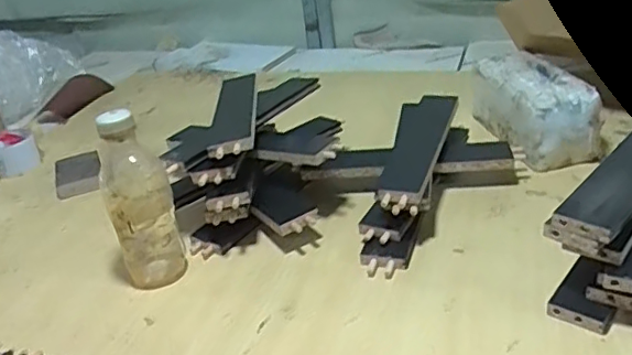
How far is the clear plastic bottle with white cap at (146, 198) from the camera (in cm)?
71.0
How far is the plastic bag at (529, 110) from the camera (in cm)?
92.9
